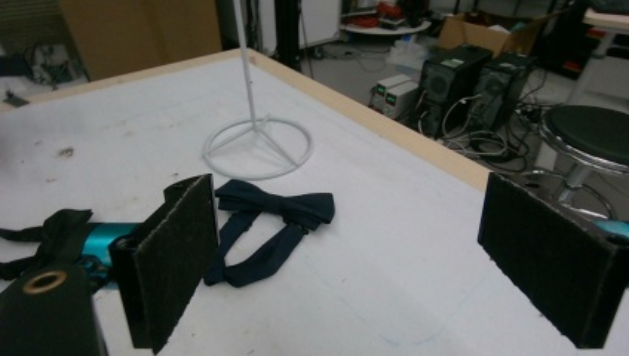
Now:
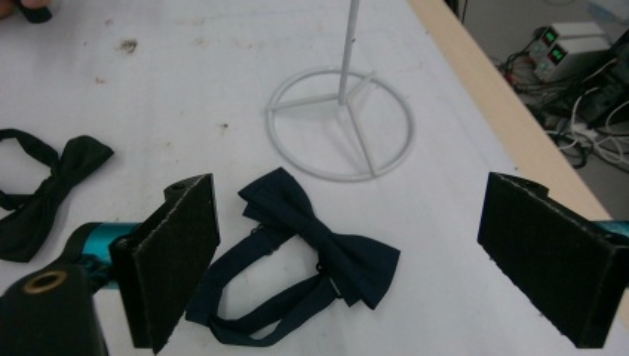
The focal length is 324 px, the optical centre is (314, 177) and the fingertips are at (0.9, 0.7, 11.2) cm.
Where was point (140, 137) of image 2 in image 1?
[108, 201]
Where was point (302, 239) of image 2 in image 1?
[267, 213]
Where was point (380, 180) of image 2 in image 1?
[301, 167]
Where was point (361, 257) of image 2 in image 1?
[309, 203]
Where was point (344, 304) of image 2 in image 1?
[311, 235]
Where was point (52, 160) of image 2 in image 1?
[39, 233]
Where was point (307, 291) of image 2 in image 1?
[282, 234]
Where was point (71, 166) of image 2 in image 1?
[59, 230]
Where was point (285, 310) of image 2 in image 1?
[274, 250]
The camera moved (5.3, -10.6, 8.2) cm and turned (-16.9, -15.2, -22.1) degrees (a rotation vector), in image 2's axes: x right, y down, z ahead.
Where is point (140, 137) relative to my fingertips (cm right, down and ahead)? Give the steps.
Same point in image 1: (108, 201)
Lens distortion: small
Without the rotation = (108, 201) rotated by (16.9, 15.2, 22.1) degrees = (228, 50)
Disparity in x = 228 - 140 = 88 px
Pixels from centre = 228 - 314 = -86 px
Depth = (focal length * move right - pixels from centre * move ahead) / disparity = (324 * 5.3 - (-86) * 8.2) / 88 = (1717.2 - (-705.2)) / 88 = 2422.4 / 88 = 27.5 cm
Right of the camera: about -15.0 cm
Down from the camera: about -3.4 cm
From the fingertips = (right, down, depth) - fingertips = (-15.0, -3.4, 27.5) - (0.9, 0.7, 11.2) = (-15.9, -4.1, 16.3) cm
Between the fingers? no
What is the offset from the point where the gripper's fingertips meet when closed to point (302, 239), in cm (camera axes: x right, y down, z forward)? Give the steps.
Same point in image 1: (267, 213)
Lens distortion: small
Without the rotation = (267, 213) rotated by (16.9, 15.2, 22.1) degrees = (360, 115)
Disparity in y = 115 - 239 = -124 px
Pixels from centre = 115 - 177 = -62 px
Depth = (focal length * move down - pixels from centre * move ahead) / disparity = (324 * (-10.6) - (-62) * 8.2) / (-124) = (-3434.4 - (-508.4)) / (-124) = -2926 / (-124) = 23.6 cm
Right of the camera = (x - centre x) * depth / focal length = (302 - 314) * 23.6 / 324 = -0.9 cm
Down from the camera = (y - centre y) * depth / focal length = (239 - 177) * 23.6 / 324 = 4.5 cm
From the fingertips = (right, down, depth) - fingertips = (-0.9, 4.5, 23.6) - (0.9, 0.7, 11.2) = (-1.8, 3.8, 12.4) cm
Between the fingers? no
